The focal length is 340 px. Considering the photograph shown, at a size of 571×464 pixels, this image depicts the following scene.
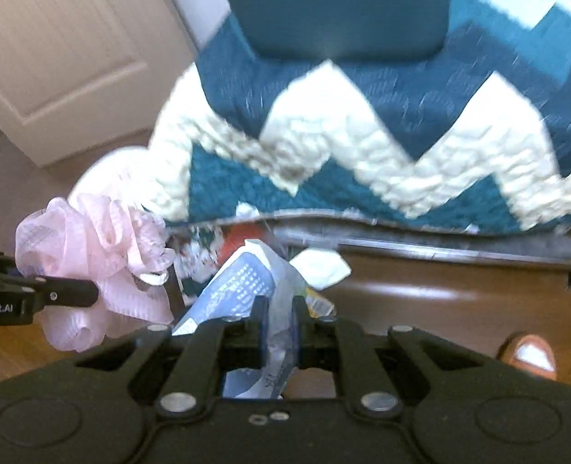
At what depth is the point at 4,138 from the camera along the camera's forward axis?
1304 millimetres

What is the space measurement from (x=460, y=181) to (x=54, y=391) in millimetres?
309

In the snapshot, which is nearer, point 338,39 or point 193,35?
point 338,39

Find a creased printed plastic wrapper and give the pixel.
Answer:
[260,289]

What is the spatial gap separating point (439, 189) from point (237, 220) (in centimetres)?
24.5

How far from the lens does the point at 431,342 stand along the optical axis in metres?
0.08

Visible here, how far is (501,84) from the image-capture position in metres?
0.22

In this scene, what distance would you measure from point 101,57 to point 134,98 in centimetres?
15.5

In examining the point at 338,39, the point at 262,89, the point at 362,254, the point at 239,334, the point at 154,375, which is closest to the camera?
the point at 154,375

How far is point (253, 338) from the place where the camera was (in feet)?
0.31

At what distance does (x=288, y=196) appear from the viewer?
1.312ft

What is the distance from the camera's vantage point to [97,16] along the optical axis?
0.56 metres

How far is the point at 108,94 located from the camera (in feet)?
2.54

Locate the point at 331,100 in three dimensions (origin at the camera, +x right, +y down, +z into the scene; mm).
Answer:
(36, -102, 250)

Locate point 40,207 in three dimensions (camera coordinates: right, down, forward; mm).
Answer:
(-809, -75, 912)

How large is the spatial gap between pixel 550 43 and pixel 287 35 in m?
0.27

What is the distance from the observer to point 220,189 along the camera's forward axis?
1.255 feet

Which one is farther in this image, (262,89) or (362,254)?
(362,254)
